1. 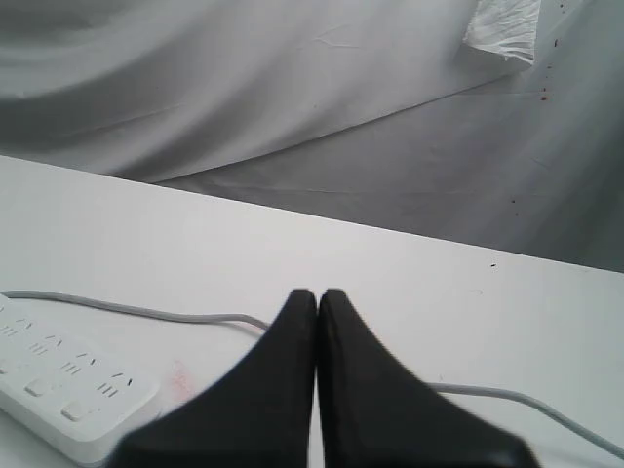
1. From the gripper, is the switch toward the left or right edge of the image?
Left.
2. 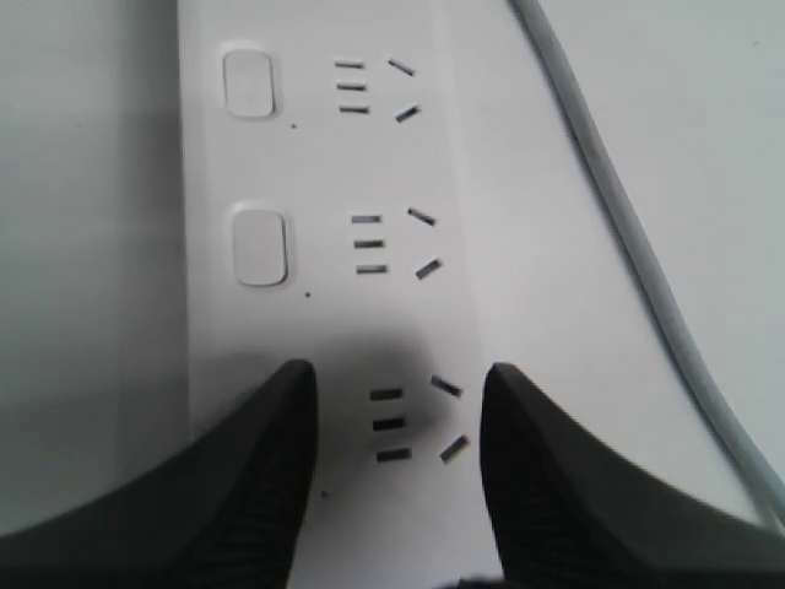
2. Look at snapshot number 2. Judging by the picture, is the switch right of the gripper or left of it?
Left.
